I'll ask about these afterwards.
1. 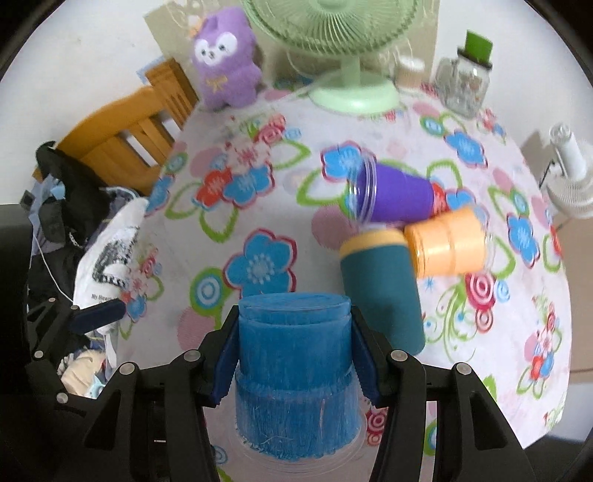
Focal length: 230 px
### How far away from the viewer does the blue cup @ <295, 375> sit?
roughly 8.1cm

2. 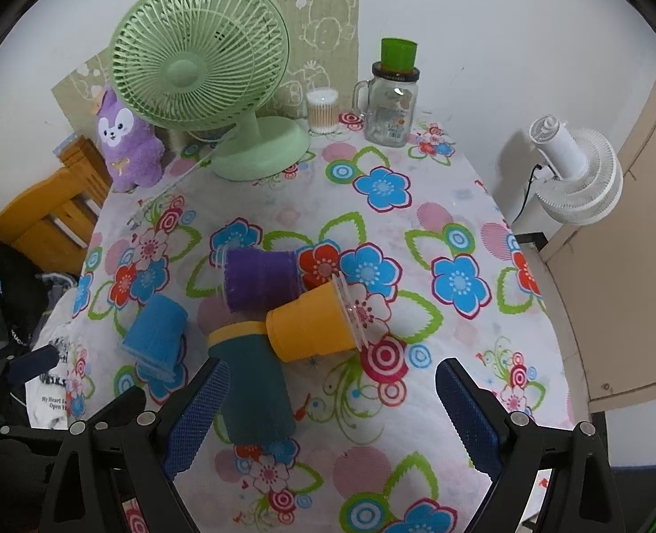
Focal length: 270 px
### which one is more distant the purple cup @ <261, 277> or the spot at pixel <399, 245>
the spot at pixel <399, 245>

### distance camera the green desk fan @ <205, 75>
roughly 21.3cm

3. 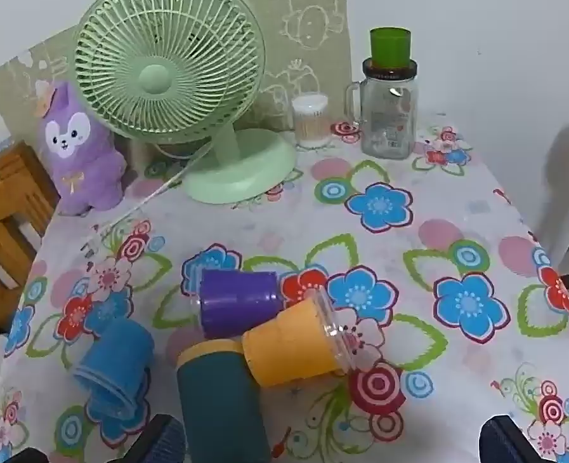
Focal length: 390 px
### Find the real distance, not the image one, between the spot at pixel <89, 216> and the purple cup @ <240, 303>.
roughly 39.5cm

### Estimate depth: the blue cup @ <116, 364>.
roughly 31.9cm

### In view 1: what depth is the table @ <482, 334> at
roughly 18.0cm

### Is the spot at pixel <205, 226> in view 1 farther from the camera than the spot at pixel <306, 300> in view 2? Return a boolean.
true

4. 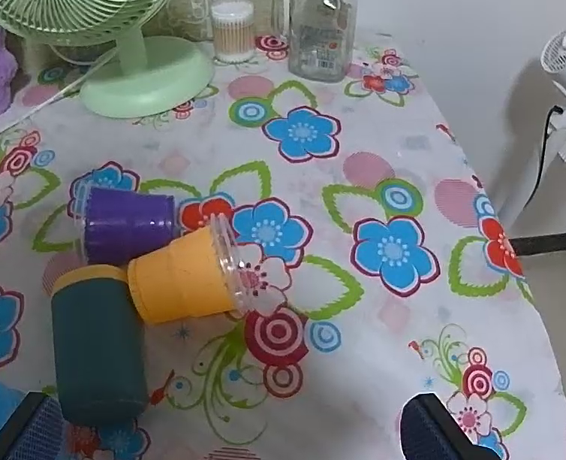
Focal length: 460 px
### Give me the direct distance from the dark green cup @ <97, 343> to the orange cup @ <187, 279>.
roughly 7.8cm

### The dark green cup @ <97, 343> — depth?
roughly 29.1cm

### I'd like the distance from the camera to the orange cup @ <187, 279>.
roughly 31.8cm

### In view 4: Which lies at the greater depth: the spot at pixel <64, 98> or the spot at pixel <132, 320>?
the spot at pixel <64, 98>

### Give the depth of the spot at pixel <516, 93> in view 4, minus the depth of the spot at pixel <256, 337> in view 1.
71.2cm

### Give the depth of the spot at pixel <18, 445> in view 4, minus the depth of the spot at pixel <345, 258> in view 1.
-11.7cm

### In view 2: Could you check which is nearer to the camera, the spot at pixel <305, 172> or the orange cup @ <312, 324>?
the orange cup @ <312, 324>

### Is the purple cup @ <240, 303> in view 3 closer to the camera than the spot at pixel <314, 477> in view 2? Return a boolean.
false

